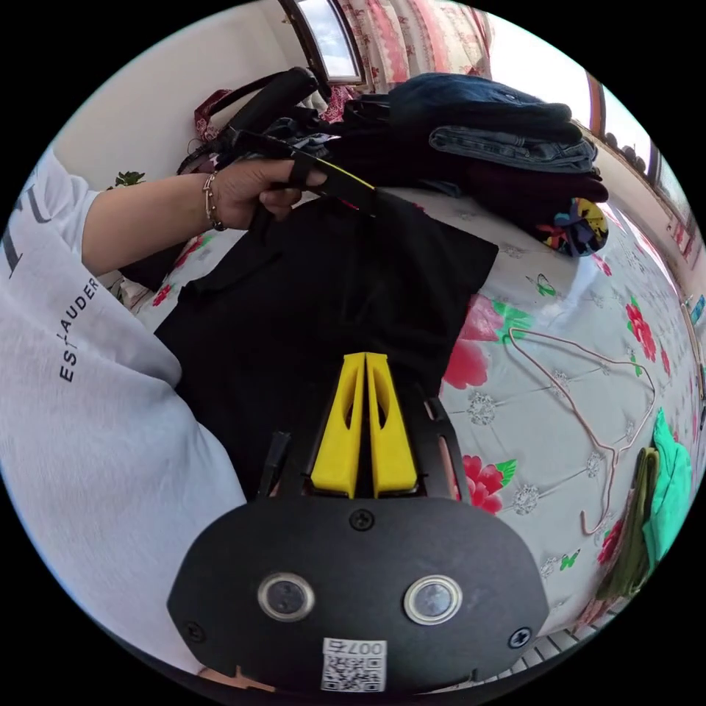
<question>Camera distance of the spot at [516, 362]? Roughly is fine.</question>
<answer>0.20 m</answer>
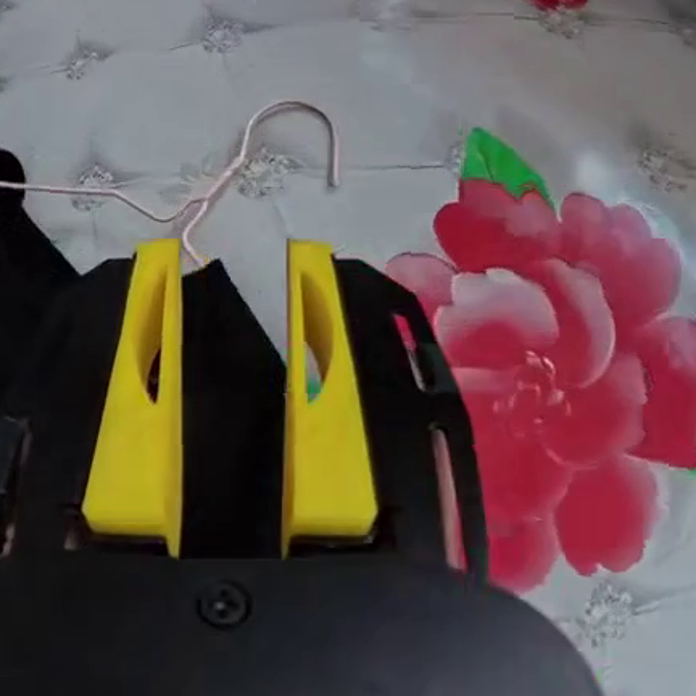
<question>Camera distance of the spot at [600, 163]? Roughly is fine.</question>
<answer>0.24 m</answer>
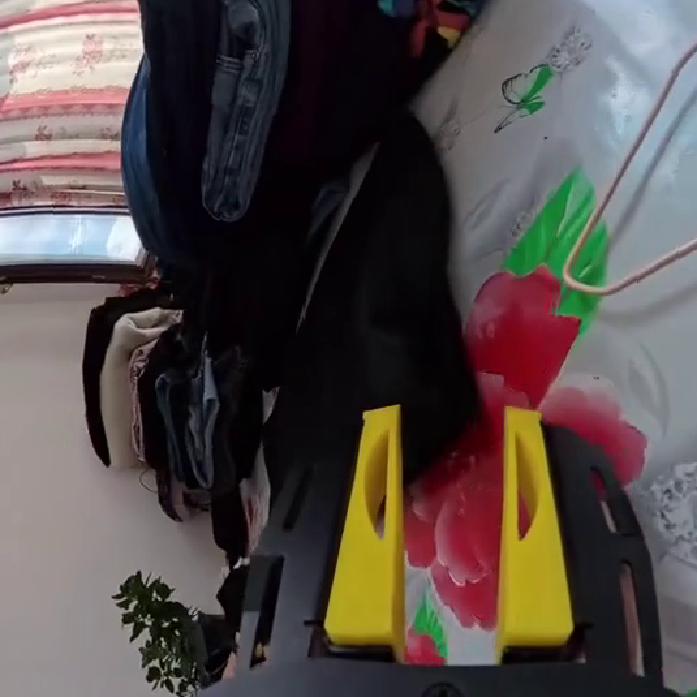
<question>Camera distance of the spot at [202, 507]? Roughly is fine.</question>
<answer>1.45 m</answer>
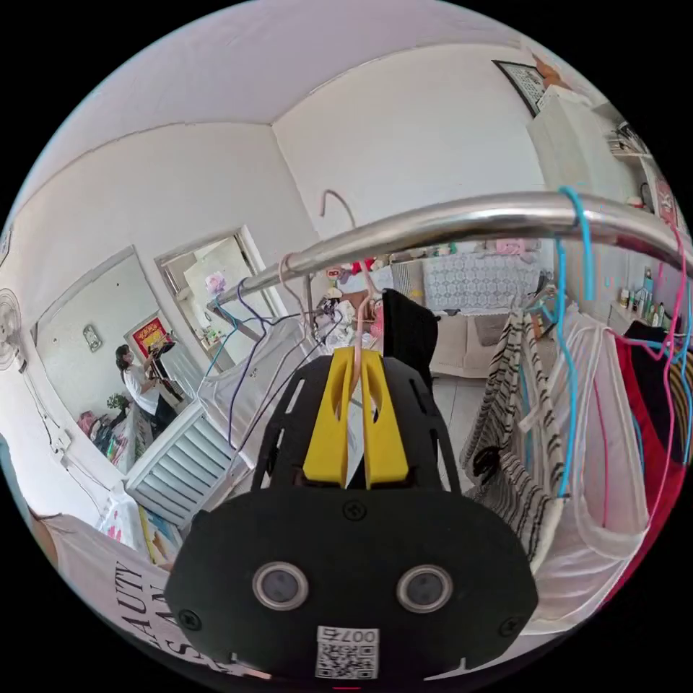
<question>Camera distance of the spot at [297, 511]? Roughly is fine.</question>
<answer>0.04 m</answer>
